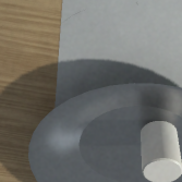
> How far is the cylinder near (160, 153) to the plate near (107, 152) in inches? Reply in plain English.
Straight-line distance, the cylinder near (160, 153) to the plate near (107, 152): 2.8in.
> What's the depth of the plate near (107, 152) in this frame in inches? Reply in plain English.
Measured from the camera, the plate near (107, 152) is 12.4in away.
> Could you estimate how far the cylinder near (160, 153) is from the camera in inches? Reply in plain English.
The cylinder near (160, 153) appears at a camera distance of 10.0in.
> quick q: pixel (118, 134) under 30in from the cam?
Yes.
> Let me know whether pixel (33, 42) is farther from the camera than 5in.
Yes.
